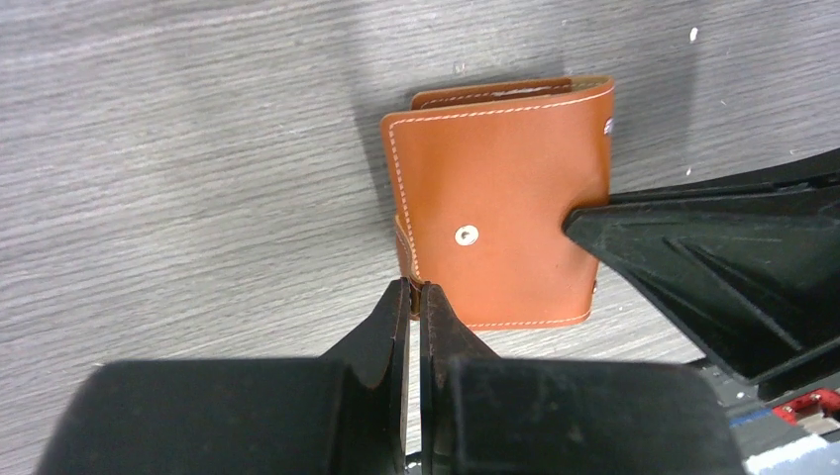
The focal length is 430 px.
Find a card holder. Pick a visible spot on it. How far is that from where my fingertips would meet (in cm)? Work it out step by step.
Where the fingertips would meet: pixel (410, 291), depth: about 14.9 cm
Card holder: pixel (505, 188), depth: about 16.1 cm
Forward = object depth - fingertip depth = 16.1 - 14.9 = 1.2 cm
Right of the fingertips: about 3.5 cm
Down from the fingertips: about -3.7 cm
Straight-line distance = sqrt(forward^2 + right^2 + down^2) = sqrt(1.2^2 + 3.5^2 + (-3.7)^2) = 5.2 cm
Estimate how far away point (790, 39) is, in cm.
19.0
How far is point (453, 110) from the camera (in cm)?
14.6
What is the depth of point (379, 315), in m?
0.108
